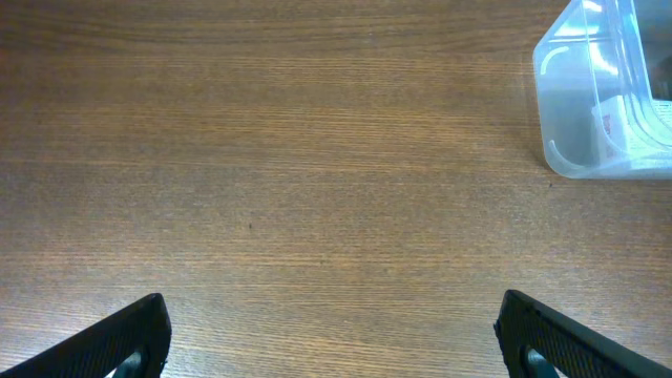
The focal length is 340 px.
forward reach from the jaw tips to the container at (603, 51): 12 cm
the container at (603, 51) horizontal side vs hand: right
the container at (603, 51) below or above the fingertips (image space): above
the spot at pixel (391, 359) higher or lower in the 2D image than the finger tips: lower
